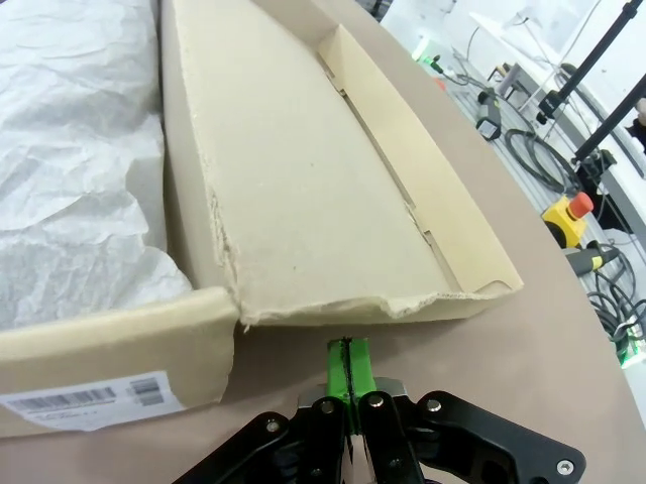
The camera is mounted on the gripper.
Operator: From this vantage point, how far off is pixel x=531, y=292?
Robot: 11.4 inches
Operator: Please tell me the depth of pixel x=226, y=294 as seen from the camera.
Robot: 2.9 inches
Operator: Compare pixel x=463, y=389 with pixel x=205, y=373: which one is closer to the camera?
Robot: pixel x=205, y=373
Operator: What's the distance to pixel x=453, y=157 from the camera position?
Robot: 13.9 inches
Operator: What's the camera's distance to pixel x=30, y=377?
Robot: 2.2 inches
